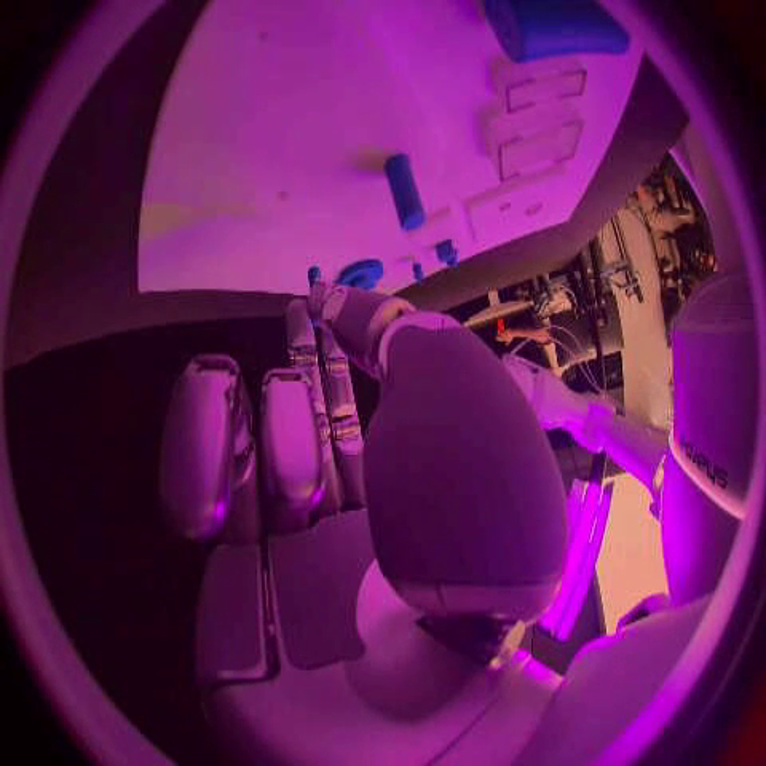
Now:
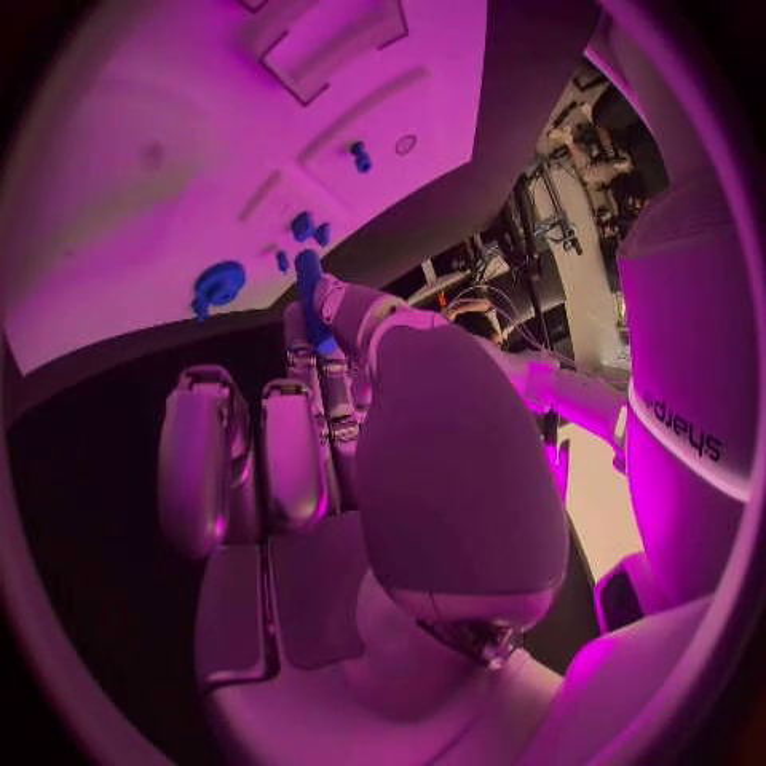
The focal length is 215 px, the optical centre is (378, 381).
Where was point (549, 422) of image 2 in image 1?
[598, 461]
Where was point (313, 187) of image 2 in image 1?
[463, 224]
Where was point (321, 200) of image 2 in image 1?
[462, 233]
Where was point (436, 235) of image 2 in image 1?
[519, 269]
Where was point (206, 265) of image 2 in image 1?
[357, 259]
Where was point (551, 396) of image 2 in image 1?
[603, 436]
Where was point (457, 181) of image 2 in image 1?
[552, 232]
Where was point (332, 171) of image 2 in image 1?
[481, 216]
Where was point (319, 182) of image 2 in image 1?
[469, 221]
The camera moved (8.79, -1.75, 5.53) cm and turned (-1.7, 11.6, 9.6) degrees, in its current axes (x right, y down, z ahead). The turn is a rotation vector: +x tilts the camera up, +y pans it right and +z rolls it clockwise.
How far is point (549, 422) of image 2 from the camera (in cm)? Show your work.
Same point in image 1: (598, 461)
Lens distortion: too large to triangulate
Depth by eye ≈ 50.3 cm
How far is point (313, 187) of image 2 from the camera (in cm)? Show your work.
Same point in image 1: (463, 224)
Lens distortion: too large to triangulate
Depth by eye ≈ 16.2 cm
